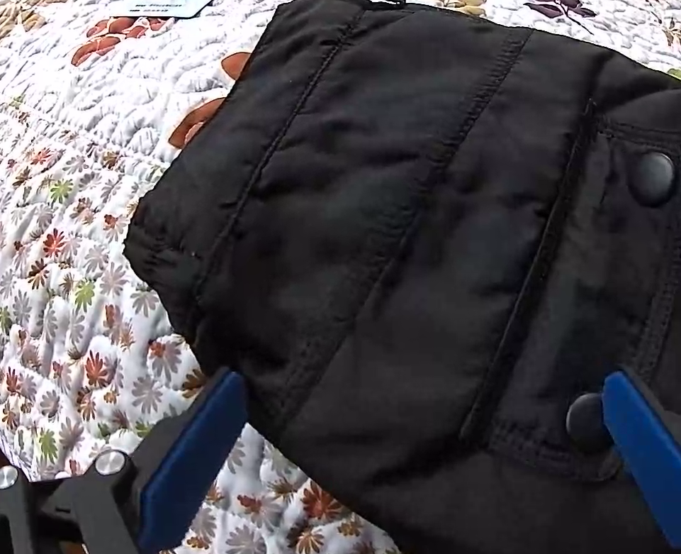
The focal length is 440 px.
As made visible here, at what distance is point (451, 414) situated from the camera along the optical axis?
4.17 inches

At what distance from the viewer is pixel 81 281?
0.166m

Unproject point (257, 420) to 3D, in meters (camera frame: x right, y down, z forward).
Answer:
(-0.024, 0.039, 0.115)

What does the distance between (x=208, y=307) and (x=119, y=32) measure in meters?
0.242

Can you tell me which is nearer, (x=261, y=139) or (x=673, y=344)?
(x=673, y=344)

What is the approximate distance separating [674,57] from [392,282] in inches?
12.06

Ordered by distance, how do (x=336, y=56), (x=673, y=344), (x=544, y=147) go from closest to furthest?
(x=673, y=344)
(x=544, y=147)
(x=336, y=56)

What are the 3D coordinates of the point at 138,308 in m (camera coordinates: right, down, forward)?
(-0.079, 0.013, 0.157)

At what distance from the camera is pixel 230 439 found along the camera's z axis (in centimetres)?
10.4

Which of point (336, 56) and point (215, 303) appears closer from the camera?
point (215, 303)

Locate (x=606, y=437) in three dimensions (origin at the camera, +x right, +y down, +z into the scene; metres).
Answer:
(0.069, 0.045, 0.096)

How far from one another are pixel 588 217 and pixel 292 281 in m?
0.091

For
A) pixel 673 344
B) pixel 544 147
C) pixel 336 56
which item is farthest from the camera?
pixel 336 56

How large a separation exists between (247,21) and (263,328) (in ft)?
0.660

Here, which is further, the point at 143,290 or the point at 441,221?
the point at 143,290

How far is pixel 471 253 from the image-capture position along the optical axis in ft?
0.386

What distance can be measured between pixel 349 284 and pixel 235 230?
1.41 inches

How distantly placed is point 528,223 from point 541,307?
0.025 m

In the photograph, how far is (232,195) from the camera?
125mm

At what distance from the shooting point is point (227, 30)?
223 mm

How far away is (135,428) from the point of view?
147mm

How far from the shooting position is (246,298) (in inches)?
4.63

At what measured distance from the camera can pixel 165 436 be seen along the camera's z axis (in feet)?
0.278
